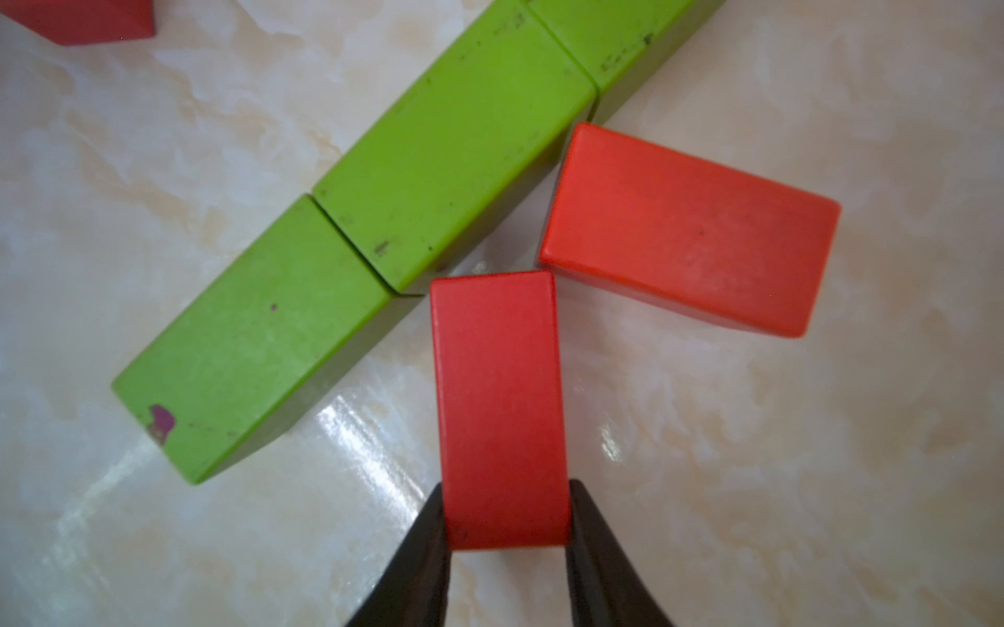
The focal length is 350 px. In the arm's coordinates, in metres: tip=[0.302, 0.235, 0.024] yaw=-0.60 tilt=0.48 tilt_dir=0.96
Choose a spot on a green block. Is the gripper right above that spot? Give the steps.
Green block: at (277, 329)
Where the gripper would land: (504, 504)
Offset right in the image ~ -0.051 m
Offset up in the image ~ 0.045 m
Image right, in the arm's axes = (cos(yaw), sin(yaw)) = (cos(-0.60), sin(-0.60)) = (0.825, -0.565)
Image up, in the arm's axes = (-sin(yaw), cos(yaw)) = (0.565, 0.825)
Move = offset right * image right + offset up * image up = -0.051 * (0.825, -0.565) + 0.045 * (0.565, 0.825) = (-0.017, 0.066) m
New position = tip + move = (0.302, 0.235) + (-0.017, 0.066) = (0.285, 0.301) m
Distance to move = sqrt((-0.017)**2 + 0.066**2) = 0.068 m
Lined up (within 0.02 m)? 0.068 >= 0.02, so no
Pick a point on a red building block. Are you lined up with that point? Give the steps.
Red building block: at (698, 238)
Where the gripper would land: (504, 504)
Offset right in the image ~ 0.042 m
Offset up in the image ~ 0.064 m
Image right, in the arm's axes = (cos(yaw), sin(yaw)) = (cos(-0.60), sin(-0.60)) = (0.825, -0.565)
Image up, in the arm's axes = (-sin(yaw), cos(yaw)) = (0.565, 0.825)
Move = offset right * image right + offset up * image up = 0.042 * (0.825, -0.565) + 0.064 * (0.565, 0.825) = (0.071, 0.029) m
New position = tip + move = (0.302, 0.235) + (0.071, 0.029) = (0.373, 0.264) m
Distance to move = sqrt(0.071**2 + 0.029**2) = 0.077 m
Lined up (within 0.02 m)? 0.077 >= 0.02, so no
